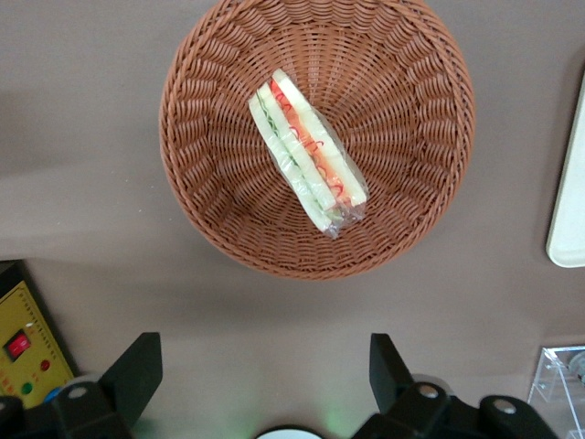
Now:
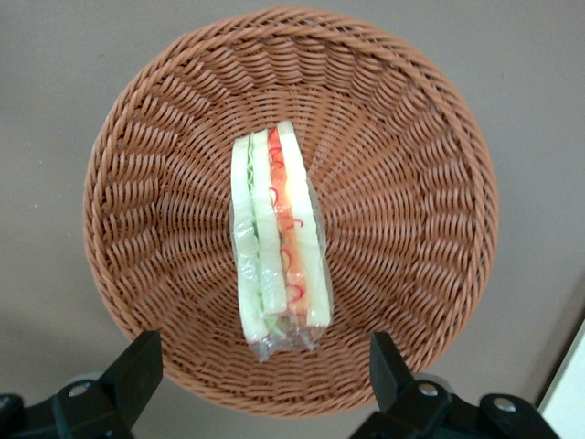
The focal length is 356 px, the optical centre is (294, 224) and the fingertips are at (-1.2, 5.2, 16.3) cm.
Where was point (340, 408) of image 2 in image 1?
[403, 248]
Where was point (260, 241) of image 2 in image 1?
[301, 168]
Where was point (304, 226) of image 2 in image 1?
[324, 143]
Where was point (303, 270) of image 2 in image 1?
[335, 174]
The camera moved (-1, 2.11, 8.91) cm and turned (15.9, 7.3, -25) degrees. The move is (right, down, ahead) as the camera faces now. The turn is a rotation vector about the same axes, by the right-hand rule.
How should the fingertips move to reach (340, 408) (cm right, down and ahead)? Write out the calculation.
Match in image 1: (403, 248)
Lens distortion: small
Corrected for the turn = (403, 248) rotated by (-15.9, -7.3, 25) degrees = (319, 384)
Shift in y = 384 - 408 = -24 px
Pixels from centre = 384 - 224 = 160 px
Depth = (focal length * move down - pixels from centre * move ahead) / shift = (356 * 2.11 - 160 * 8.91) / (-24) = (751.16 - 1425.6) / (-24) = -674.44 / (-24) = 28.1 cm
Right of the camera ≈ 3.6 cm
Down from the camera ≈ 14.7 cm
From the fingertips = (right, down, depth) - fingertips = (3.6, 14.7, 28.1) - (-1.2, 5.2, 16.3) = (4.8, 9.5, 11.8) cm
Would closing now pinch that exact spot? no
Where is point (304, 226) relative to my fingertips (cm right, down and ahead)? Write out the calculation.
Match in image 1: (324, 143)
Lens distortion: small
Corrected for the turn = (324, 143) rotated by (-15.9, -7.3, 25) degrees = (289, 250)
Shift in y = 250 - 226 = 24 px
Pixels from centre = 250 - 224 = 26 px
Depth = (focal length * move down - pixels from centre * move ahead) / shift = (356 * 2.11 - 26 * 8.91) / 24 = (751.16 - 231.66) / 24 = 519.5 / 24 = 21.6 cm
Right of the camera = (x - centre x) * depth / focal length = (304 - 294) * 21.6 / 356 = 0.6 cm
Down from the camera = (y - centre y) * depth / focal length = (226 - 224) * 21.6 / 356 = 0.1 cm
From the fingertips = (right, down, depth) - fingertips = (0.6, 0.1, 21.6) - (-1.2, 5.2, 16.3) = (1.8, -5.1, 5.3) cm
Would closing now pinch that exact spot? no
